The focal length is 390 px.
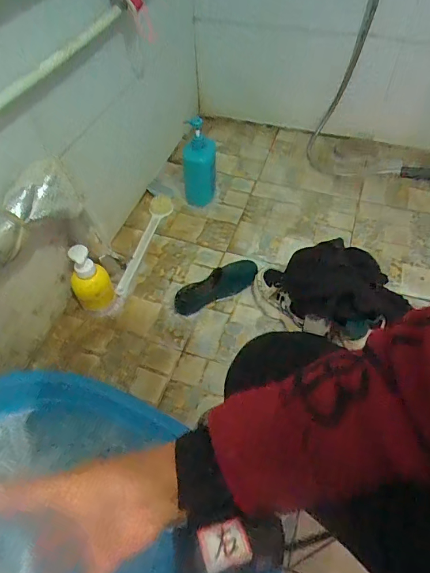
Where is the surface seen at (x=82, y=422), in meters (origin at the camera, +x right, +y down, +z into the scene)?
(-0.222, 0.228, 0.644)

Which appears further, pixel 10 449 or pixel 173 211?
pixel 173 211

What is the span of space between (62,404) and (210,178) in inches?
30.33

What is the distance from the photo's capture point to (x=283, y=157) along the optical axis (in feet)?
4.564

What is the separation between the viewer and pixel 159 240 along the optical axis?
108.9 cm

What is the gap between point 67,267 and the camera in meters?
0.878

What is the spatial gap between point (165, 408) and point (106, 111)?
807 mm

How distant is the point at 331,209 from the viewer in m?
1.211

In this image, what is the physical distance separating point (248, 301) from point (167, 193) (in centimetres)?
47.8

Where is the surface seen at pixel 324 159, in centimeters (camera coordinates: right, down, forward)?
(40.0, -46.4, 141.3)

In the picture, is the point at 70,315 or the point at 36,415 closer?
the point at 36,415

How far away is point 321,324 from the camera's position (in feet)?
2.638

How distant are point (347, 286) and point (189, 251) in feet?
1.504

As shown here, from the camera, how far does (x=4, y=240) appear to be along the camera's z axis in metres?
0.584

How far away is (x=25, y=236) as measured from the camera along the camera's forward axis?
2.005 ft

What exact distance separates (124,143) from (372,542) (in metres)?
1.130

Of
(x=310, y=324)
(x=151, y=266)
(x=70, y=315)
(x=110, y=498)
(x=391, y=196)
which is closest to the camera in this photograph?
(x=110, y=498)

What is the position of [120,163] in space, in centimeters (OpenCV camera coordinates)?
(-28.9, -37.8, 118.5)

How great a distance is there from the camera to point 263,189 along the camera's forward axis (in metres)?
1.291

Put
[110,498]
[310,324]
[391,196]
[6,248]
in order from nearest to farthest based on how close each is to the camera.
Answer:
[110,498] < [6,248] < [310,324] < [391,196]

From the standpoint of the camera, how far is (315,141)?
143.7 cm

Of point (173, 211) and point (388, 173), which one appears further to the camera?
point (388, 173)

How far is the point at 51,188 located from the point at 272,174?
88.7 centimetres
